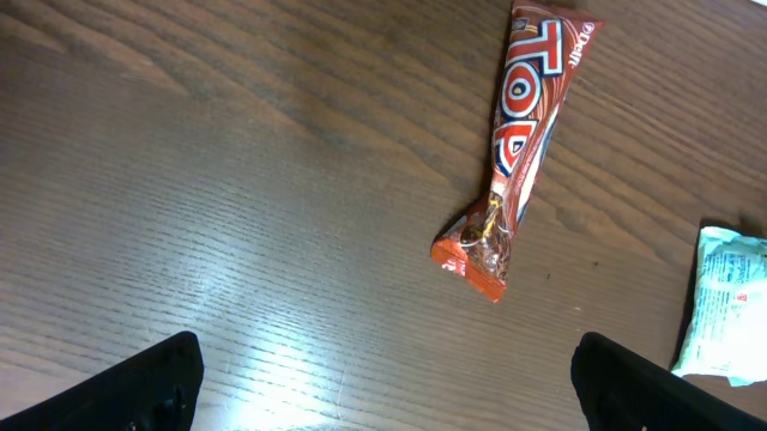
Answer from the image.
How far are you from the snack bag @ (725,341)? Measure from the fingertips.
I estimate 13.1 in.
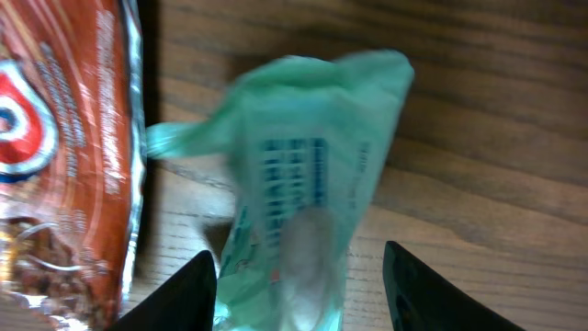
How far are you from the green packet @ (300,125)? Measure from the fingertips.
I estimate 1.9 in.
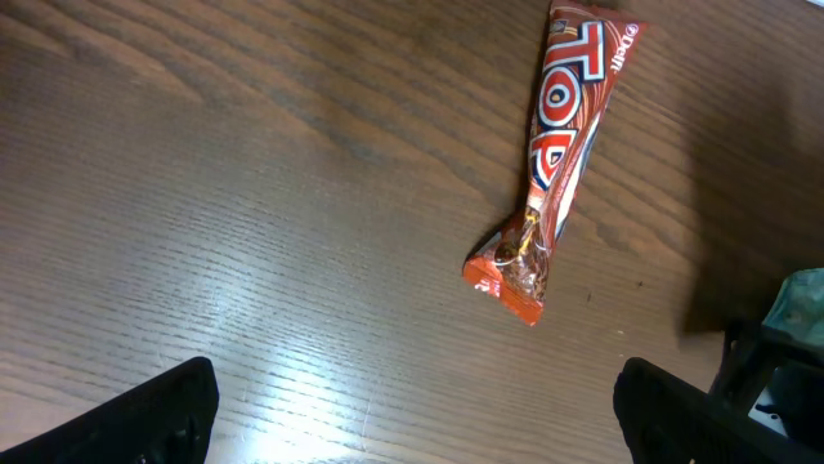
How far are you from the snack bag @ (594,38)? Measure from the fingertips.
I estimate 8.0 in.
